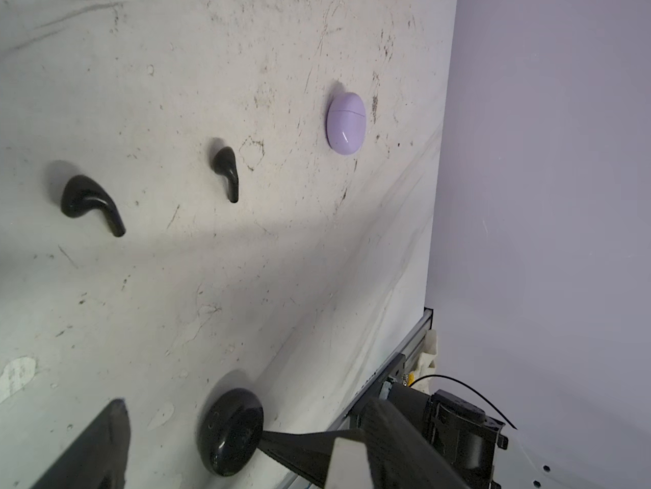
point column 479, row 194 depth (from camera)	74 cm.
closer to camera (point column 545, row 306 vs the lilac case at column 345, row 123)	The lilac case at column 345, row 123.
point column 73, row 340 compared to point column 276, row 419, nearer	Point column 73, row 340.
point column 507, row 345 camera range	77 cm.
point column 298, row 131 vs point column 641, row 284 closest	Point column 298, row 131.
